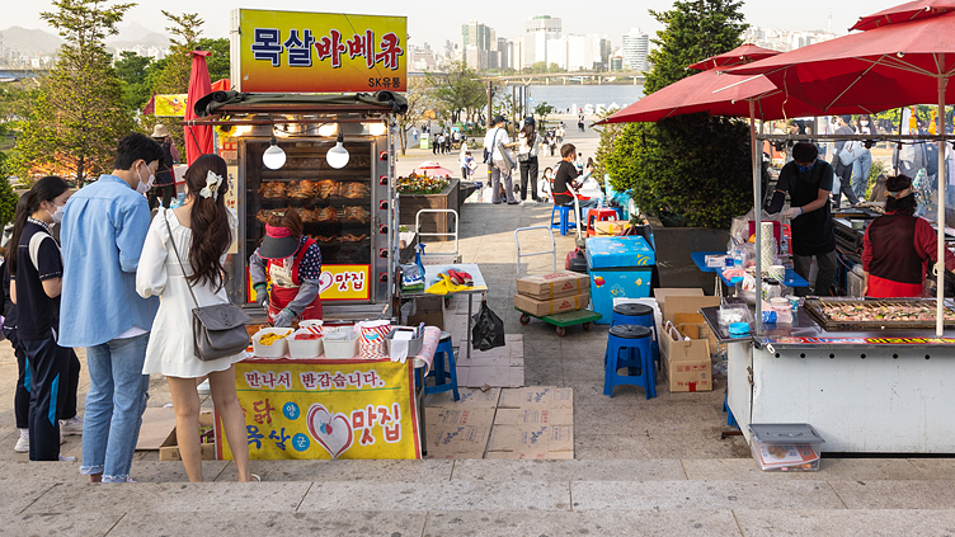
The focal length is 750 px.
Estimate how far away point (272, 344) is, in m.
4.754
